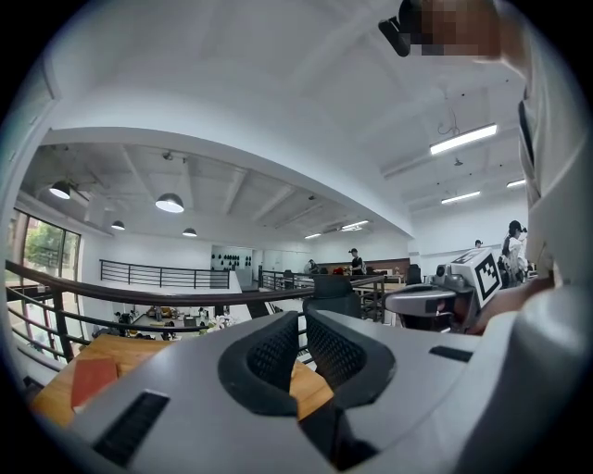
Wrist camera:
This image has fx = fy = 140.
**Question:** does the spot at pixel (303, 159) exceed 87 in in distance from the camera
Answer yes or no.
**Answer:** no

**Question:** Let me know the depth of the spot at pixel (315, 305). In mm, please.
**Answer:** 929 mm

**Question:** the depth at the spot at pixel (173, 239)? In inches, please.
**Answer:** 187 in

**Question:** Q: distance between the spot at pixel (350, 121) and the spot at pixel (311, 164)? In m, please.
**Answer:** 1.43 m

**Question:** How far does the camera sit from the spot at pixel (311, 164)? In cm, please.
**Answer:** 151 cm

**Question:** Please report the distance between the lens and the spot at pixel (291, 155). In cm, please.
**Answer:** 135 cm

